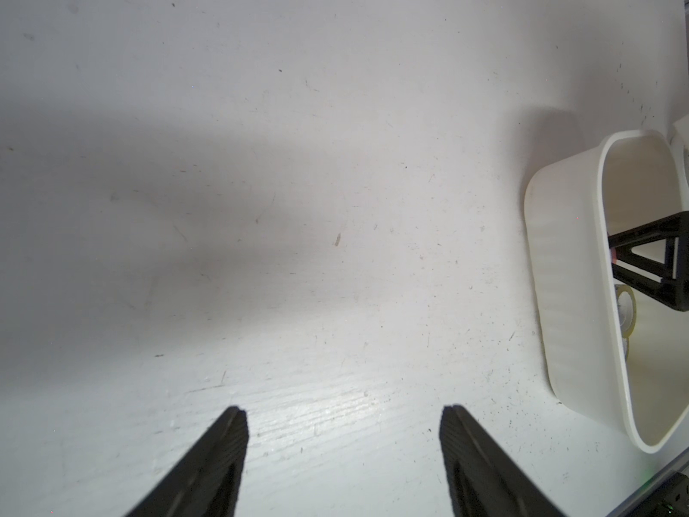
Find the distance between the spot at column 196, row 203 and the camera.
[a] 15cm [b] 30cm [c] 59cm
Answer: [a] 15cm
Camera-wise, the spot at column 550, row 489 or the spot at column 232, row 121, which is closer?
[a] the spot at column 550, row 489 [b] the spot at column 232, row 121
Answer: [b] the spot at column 232, row 121
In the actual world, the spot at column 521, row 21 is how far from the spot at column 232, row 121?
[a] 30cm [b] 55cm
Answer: [a] 30cm
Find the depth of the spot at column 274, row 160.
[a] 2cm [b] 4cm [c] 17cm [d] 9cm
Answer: [c] 17cm
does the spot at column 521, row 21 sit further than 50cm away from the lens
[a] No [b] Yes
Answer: [a] No
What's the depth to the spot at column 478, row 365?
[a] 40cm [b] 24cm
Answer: [b] 24cm
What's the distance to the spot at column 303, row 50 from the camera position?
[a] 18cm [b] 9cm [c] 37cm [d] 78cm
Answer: [a] 18cm
